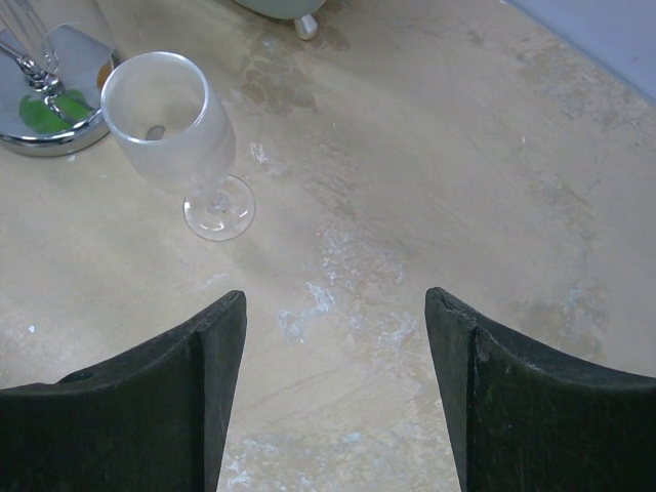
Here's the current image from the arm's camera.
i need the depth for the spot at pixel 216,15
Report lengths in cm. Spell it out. forty-four centimetres
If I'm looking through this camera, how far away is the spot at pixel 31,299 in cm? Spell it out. thirty-six centimetres
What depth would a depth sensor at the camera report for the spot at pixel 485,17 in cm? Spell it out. forty-seven centimetres
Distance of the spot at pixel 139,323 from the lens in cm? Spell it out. thirty-six centimetres
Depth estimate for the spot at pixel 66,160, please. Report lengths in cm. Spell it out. thirty-nine centimetres
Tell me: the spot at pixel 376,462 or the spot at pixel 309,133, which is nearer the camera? the spot at pixel 376,462
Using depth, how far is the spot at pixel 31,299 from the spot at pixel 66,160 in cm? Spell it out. fourteen centimetres
